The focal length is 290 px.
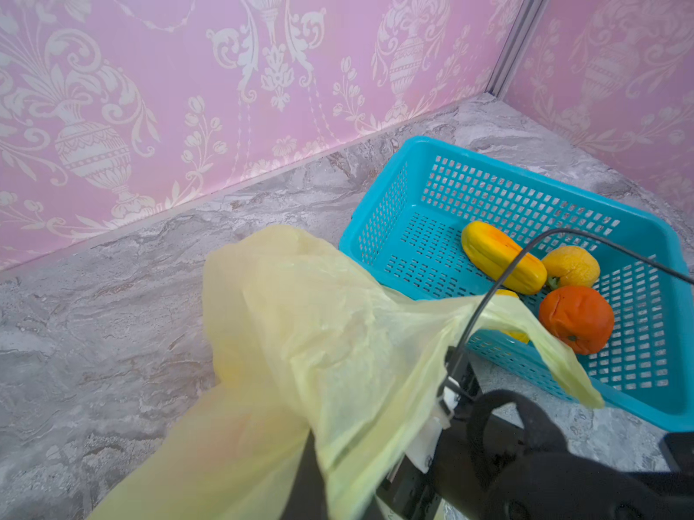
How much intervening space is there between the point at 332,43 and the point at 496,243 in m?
0.391

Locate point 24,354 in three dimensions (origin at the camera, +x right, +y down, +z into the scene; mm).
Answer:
(-404, 110, 346)

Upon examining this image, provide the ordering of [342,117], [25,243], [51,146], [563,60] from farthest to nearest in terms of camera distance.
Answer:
[563,60], [342,117], [25,243], [51,146]

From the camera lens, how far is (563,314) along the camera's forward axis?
1.187ft

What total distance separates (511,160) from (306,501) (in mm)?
688

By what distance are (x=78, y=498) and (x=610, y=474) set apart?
16.67 inches

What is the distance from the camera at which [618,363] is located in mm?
343

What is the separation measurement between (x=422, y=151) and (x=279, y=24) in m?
0.270

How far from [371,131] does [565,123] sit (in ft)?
1.509

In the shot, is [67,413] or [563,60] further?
[563,60]

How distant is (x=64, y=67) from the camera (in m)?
0.315

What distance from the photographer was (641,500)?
0.089 metres

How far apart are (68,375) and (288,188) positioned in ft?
1.287

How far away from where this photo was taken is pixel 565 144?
2.140 ft

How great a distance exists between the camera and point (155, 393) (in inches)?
13.14

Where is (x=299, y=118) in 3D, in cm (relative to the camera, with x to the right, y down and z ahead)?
(-8.9, -24.3, 53.1)

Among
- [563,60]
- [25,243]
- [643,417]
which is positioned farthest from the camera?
[563,60]

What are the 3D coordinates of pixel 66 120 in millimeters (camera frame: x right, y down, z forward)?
(-354, -165, 347)

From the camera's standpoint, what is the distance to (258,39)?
40.7 centimetres

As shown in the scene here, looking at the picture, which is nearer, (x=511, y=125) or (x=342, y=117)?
(x=342, y=117)

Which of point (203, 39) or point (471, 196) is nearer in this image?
point (203, 39)

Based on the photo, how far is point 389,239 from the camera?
1.541ft

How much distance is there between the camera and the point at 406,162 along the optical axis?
44.7 cm
